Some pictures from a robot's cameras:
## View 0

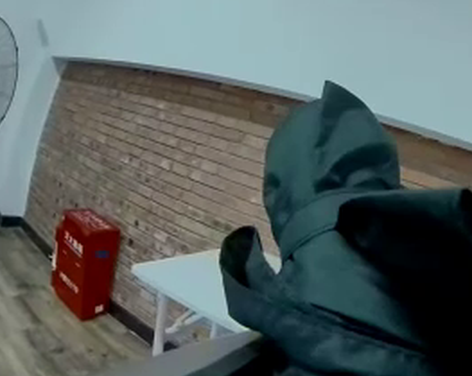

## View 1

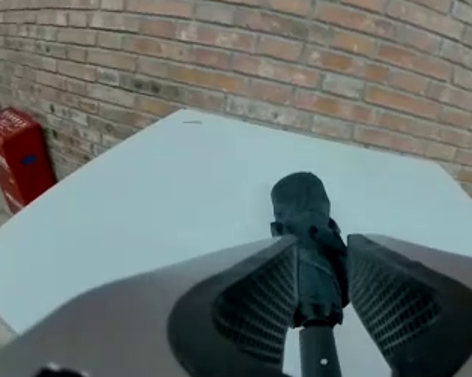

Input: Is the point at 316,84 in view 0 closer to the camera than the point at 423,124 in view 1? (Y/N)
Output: N
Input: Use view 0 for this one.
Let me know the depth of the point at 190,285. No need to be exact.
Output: approx. 708 mm
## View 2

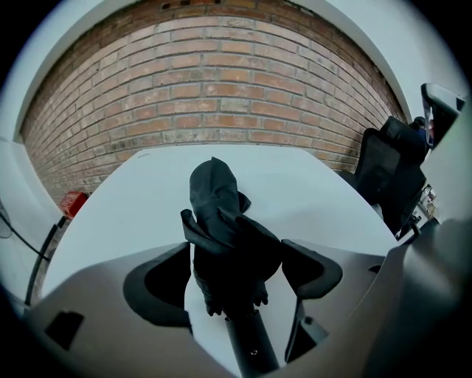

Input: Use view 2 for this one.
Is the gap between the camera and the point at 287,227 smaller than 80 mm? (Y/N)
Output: N
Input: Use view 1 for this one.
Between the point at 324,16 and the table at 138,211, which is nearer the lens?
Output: the table at 138,211
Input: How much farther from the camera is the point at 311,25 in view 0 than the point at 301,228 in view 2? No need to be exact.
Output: 872 mm
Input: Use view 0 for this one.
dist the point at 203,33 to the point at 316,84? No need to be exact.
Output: approx. 678 mm
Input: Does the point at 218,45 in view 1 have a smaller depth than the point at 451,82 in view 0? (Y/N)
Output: Y
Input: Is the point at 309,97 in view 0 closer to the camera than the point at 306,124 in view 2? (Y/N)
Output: N
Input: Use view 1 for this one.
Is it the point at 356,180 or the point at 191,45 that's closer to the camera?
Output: the point at 356,180
